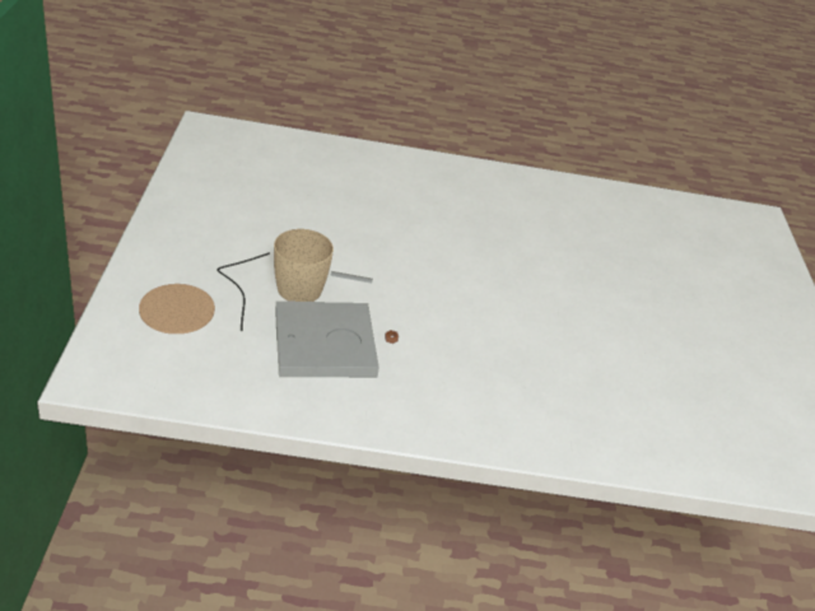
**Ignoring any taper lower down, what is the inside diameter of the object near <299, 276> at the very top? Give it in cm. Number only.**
7

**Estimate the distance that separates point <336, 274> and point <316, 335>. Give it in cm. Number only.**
14

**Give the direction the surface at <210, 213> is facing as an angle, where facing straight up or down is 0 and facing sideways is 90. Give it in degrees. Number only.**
0

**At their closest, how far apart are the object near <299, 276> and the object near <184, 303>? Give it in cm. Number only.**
8

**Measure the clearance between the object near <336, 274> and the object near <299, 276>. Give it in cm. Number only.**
2

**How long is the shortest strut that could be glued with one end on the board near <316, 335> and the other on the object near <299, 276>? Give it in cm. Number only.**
1

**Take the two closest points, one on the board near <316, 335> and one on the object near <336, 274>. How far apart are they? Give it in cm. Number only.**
6

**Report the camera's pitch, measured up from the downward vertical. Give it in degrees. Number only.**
51

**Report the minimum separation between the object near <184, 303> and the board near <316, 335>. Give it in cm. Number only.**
7

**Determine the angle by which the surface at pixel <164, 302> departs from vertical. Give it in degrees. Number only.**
90

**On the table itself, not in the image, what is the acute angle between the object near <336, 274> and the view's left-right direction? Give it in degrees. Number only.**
6

